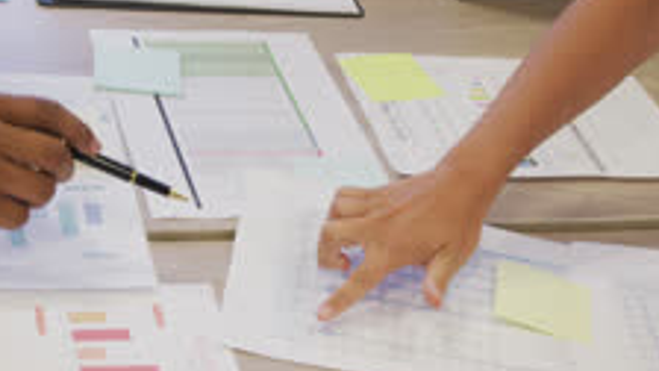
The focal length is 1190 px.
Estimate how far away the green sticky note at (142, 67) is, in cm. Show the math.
Edges: (93, 66), (181, 73)
Real size ≈ 9.8 cm
Size in the image = sqrt((181 - 93)^2 + (73 - 66)^2) = 88 px
Distance = focal length * real size / size in the image = 1190 * 9.8 / 88 = 132.5 cm
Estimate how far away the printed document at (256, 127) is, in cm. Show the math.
Edges: (90, 33), (385, 178)
Real size ≈ 35.7 cm
Size in the image = sqrt((385 - 90)^2 + (178 - 33)^2) = 329 px
Distance = focal length * real size / size in the image = 1190 * 35.7 / 329 = 129.1 cm
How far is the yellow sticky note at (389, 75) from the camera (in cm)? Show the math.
Edges: (337, 57), (441, 94)
Real size ≈ 13.3 cm
Size in the image = sqrt((441 - 337)^2 + (94 - 57)^2) = 110 px
Distance = focal length * real size / size in the image = 1190 * 13.3 / 110 = 143.9 cm
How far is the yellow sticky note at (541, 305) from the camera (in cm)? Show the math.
Edges: (494, 289), (589, 316)
Real size ≈ 9.4 cm
Size in the image = sqrt((589 - 494)^2 + (316 - 289)^2) = 99 px
Distance = focal length * real size / size in the image = 1190 * 9.4 / 99 = 113.0 cm
